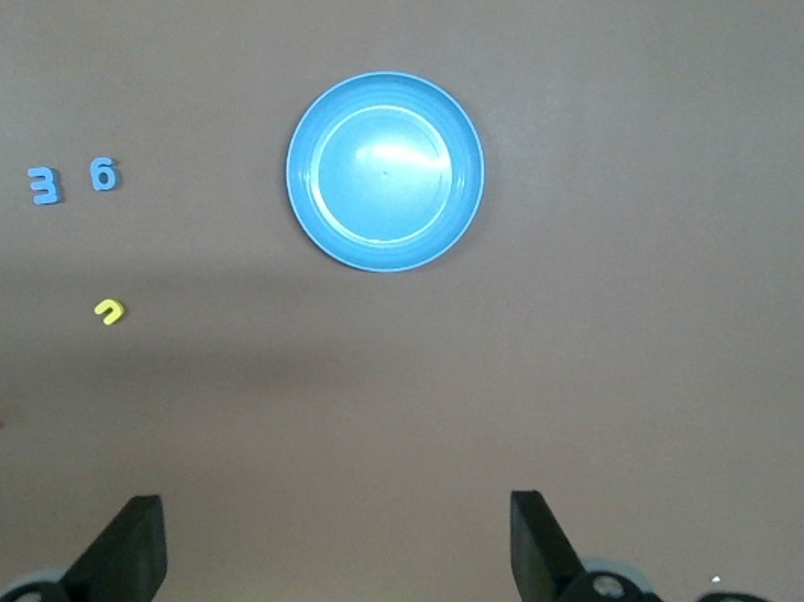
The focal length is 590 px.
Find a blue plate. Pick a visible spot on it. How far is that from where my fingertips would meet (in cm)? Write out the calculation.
Where the fingertips would meet: at (339, 501), depth ≈ 16.4 cm
Blue plate: at (386, 167), depth ≈ 60.0 cm
Forward = object depth − fingertip depth = 60.0 − 16.4 = 43.6 cm
Right of the fingertips ≈ 1.9 cm
Down from the fingertips ≈ -18.2 cm
Total distance = √(forward² + right² + down²) = √(43.6² + 1.9² + (-18.2)²) = 47.3 cm
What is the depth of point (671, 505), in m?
0.678
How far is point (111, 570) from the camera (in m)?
0.118
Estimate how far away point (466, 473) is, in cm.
66.3
